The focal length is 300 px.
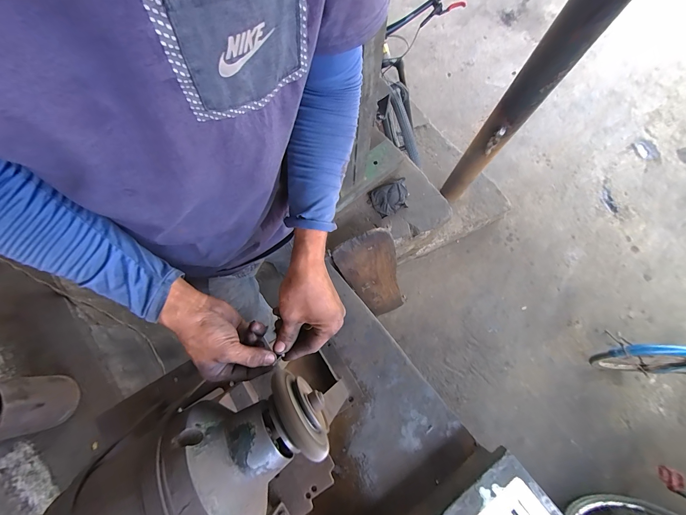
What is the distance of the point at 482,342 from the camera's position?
2110mm

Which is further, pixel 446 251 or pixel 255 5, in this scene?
pixel 446 251

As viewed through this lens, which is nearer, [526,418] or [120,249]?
[120,249]

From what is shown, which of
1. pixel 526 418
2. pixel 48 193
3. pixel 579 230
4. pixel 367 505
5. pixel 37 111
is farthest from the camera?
pixel 579 230

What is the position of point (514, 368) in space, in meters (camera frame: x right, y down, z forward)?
(1.153, 0.747, 2.044)

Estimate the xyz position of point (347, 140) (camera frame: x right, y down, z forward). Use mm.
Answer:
(6, -144, 375)

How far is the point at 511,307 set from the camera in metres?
2.169

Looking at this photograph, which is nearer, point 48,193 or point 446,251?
point 48,193

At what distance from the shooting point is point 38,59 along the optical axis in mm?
158

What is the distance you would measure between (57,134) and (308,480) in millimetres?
547

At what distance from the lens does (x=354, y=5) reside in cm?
24.8

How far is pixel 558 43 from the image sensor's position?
1.022 metres

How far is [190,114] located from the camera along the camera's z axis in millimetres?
216

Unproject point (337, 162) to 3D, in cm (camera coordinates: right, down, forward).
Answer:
(-0.7, -11.7, 37.5)

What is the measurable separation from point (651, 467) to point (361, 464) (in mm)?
1946

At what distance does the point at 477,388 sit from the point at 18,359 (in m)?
2.222

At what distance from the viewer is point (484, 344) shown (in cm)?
210.8

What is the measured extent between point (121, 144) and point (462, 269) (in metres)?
2.313

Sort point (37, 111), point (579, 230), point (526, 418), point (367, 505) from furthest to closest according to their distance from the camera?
1. point (579, 230)
2. point (526, 418)
3. point (367, 505)
4. point (37, 111)

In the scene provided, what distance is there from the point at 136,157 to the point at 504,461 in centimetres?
134.7

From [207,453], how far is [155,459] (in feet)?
0.157

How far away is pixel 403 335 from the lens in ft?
7.120

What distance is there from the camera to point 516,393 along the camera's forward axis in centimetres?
200.3
